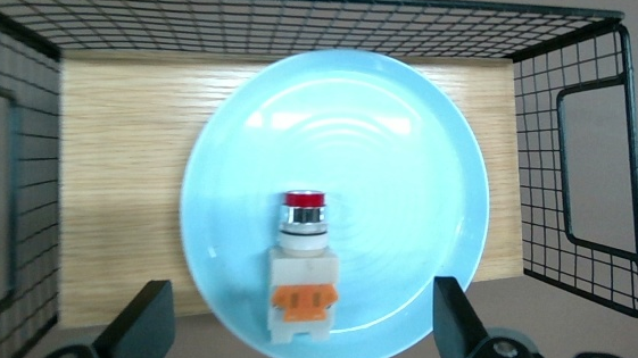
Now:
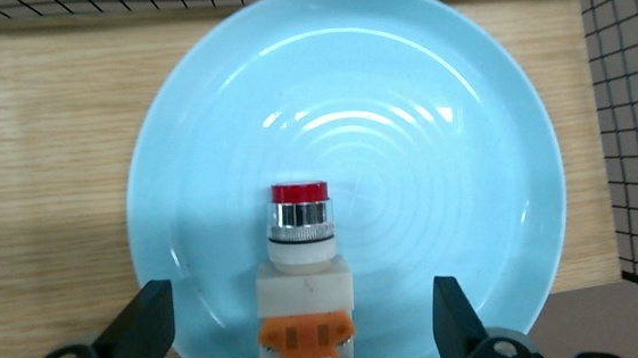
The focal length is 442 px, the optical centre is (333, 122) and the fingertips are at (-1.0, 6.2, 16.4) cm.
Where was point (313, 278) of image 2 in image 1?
[312, 260]
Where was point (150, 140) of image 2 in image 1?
[198, 153]
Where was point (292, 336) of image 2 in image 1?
[295, 300]
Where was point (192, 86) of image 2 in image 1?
[231, 115]
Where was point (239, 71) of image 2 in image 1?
[264, 105]
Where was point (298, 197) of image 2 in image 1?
[305, 203]
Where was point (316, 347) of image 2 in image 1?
[311, 308]
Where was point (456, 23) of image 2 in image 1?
[422, 82]
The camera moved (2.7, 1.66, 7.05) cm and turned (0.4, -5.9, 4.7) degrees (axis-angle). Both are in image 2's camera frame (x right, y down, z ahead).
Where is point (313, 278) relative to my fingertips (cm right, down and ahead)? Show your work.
In image 1: (312, 260)
Lens distortion: small
Without the rotation = (312, 260) rotated by (-0.4, 5.9, -4.7) degrees = (369, 263)
Parallax in x = 369 − 313 = 56 px
Pixels from centre = 369 − 333 = 36 px
Depth = (focal length × move right − pixels from centre × move ahead) ÷ parallax = (442 × 2.7 − 36 × 7.05) ÷ 56 = (1193.4 − 253.8) ÷ 56 = 939.6 ÷ 56 = 16.8 cm
Right of the camera = (x − centre x) × depth ÷ focal length = (313 − 333) × 16.8 ÷ 442 = -0.8 cm
Down from the camera = (y − centre y) × depth ÷ focal length = (278 − 122) × 16.8 ÷ 442 = 5.9 cm
Offset = (right, down, depth) − fingertips = (-0.8, 5.9, 16.8) − (-1.0, 6.2, 16.4) = (0.2, -0.3, 0.4) cm
Between the fingers? yes
